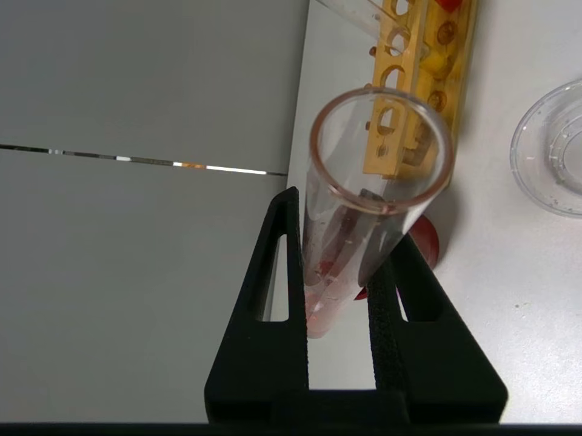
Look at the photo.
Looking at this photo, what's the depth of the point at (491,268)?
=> ~32.7 cm
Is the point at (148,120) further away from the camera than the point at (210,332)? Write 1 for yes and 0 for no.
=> 0
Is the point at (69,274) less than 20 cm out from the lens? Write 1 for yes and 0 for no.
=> 0
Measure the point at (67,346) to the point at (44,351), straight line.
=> ~1.9 cm
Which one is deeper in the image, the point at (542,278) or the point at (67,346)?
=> The point at (67,346)
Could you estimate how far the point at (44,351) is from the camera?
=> ~36.8 cm
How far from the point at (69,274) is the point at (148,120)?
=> ~16.6 cm
